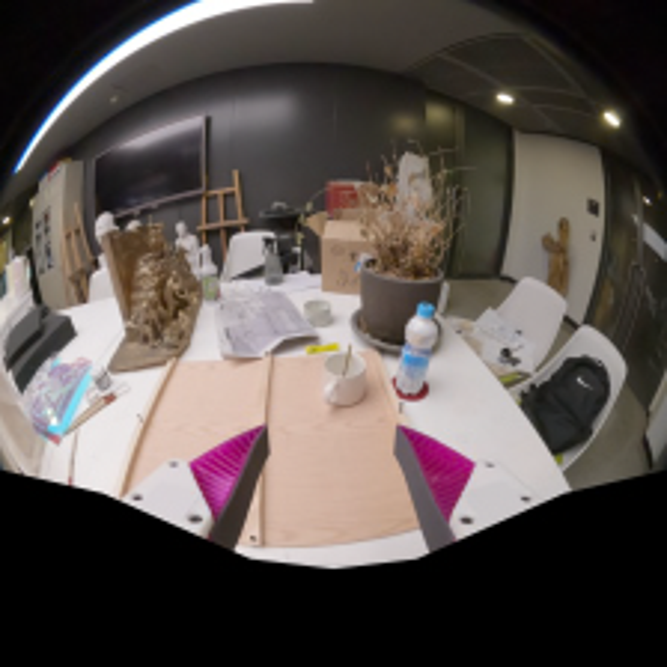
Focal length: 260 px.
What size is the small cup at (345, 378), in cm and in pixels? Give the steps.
Actual size ≈ 10.8 cm
Endpoints: (345, 355), (345, 406)
Apparent size = 406 - 355 = 51 px
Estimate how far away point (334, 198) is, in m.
1.89
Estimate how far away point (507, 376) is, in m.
0.98
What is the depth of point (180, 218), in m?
2.11
